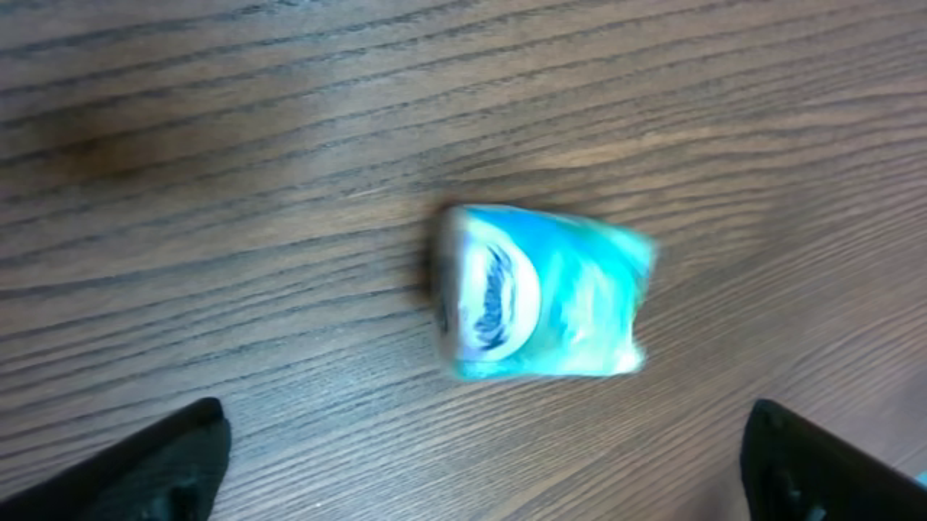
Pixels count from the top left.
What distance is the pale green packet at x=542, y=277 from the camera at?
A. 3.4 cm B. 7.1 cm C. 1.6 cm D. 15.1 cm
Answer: D
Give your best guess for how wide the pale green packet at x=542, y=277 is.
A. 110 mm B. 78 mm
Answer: B
